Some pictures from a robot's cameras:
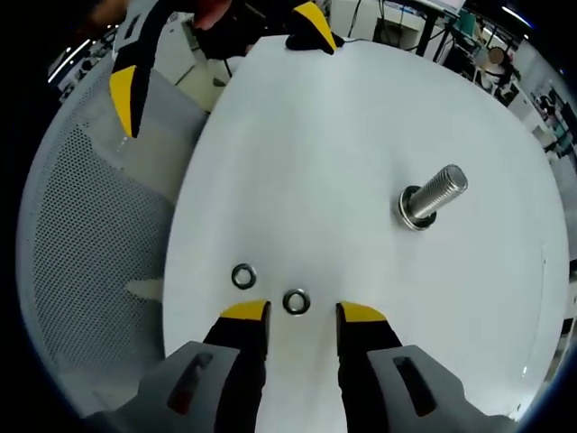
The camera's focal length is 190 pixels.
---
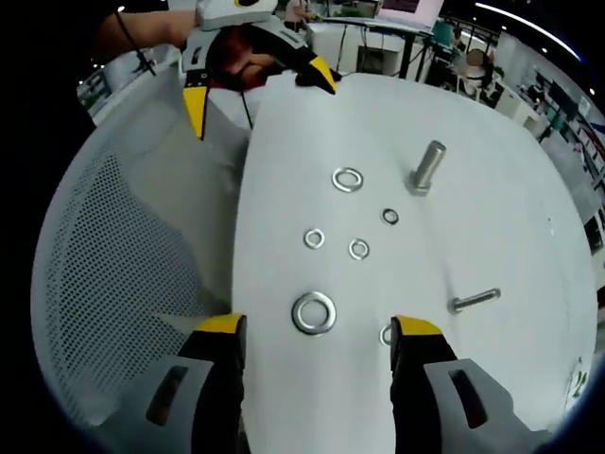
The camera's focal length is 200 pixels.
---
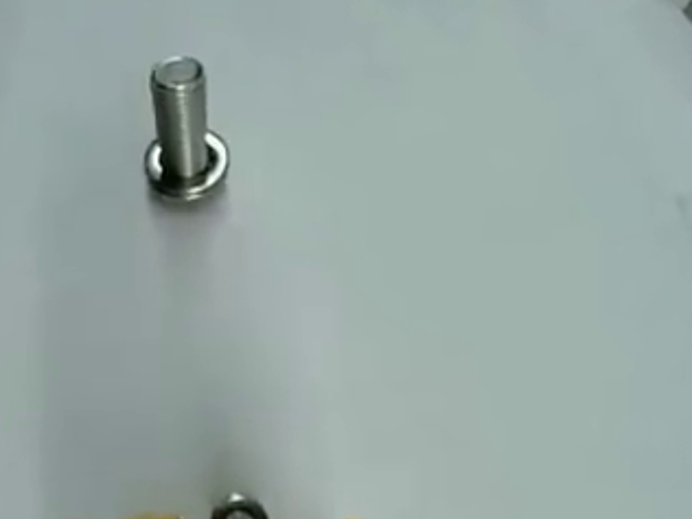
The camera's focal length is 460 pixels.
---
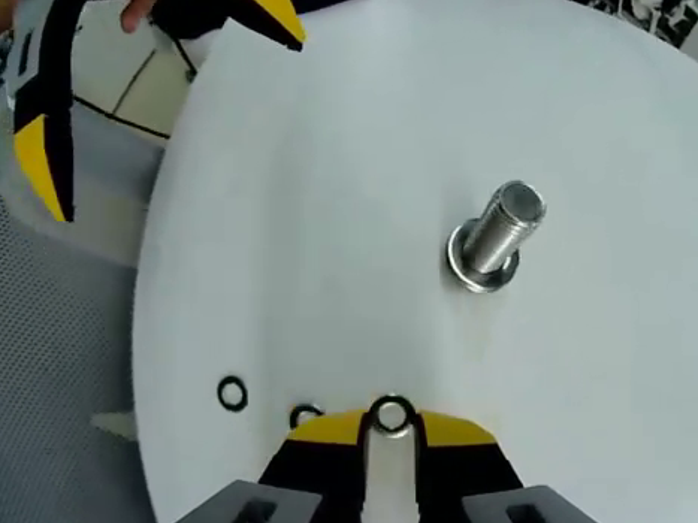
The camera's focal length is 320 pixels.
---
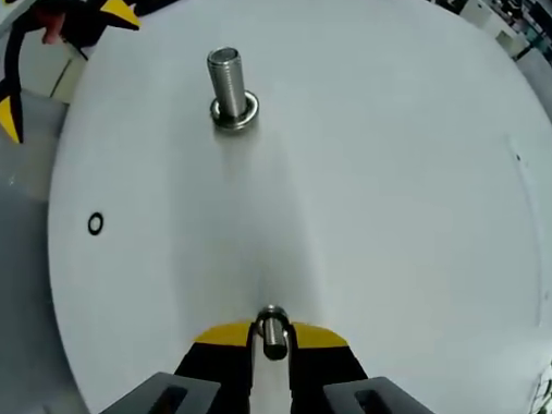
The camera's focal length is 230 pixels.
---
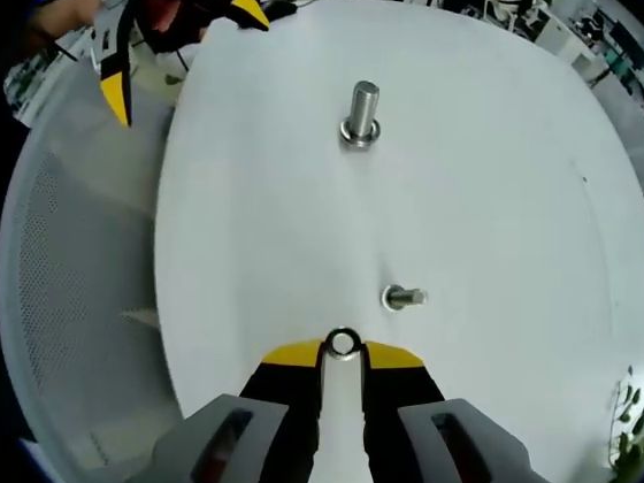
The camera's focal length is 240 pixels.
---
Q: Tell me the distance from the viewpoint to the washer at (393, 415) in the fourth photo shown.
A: Depth: 12.2 cm.
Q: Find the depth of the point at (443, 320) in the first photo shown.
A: Close to 11.0 cm.
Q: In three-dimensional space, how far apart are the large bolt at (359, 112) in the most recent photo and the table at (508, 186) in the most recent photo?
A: About 17.7 cm apart.
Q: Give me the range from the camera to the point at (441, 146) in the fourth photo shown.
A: Roughly 18.0 cm.
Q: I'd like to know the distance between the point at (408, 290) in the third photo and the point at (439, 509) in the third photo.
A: My estimate is 9.4 cm.
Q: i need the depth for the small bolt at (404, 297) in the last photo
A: Depth: 14.0 cm.
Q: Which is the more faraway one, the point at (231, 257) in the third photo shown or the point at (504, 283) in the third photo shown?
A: The point at (504, 283) in the third photo shown sits farther back.
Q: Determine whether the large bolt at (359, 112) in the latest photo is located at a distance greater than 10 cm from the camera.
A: yep
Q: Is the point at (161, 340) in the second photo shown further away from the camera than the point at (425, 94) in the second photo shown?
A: nope
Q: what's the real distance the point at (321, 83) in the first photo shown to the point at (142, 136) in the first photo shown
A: Looks like 21.3 cm.
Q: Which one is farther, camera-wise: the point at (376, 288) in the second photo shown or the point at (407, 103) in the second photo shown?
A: The farther one is the point at (407, 103) in the second photo shown.
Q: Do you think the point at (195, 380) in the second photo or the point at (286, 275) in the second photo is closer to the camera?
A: The point at (195, 380) in the second photo, I think.
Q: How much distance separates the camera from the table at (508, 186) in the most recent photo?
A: Depth: 19.8 cm.
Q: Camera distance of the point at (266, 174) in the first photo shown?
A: 15.5 cm from the camera.
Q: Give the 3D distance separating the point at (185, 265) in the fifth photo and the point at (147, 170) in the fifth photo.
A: ~8.0 cm
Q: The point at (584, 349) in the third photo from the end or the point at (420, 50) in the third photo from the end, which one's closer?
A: Closer: the point at (584, 349) in the third photo from the end
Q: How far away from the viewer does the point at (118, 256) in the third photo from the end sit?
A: I'd estimate 18.6 cm.
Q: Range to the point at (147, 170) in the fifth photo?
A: The depth is 15.7 cm.
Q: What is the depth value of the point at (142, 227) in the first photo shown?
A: It's roughly 13.7 cm from the lens.
